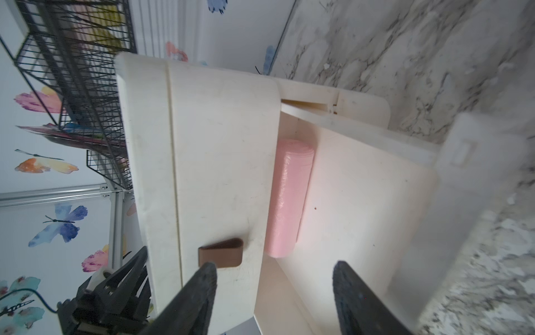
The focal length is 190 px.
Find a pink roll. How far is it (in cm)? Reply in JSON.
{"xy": [294, 156], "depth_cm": 19.1}
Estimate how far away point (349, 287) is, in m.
0.08
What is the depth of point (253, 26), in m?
0.41
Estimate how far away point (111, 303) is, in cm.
23.6
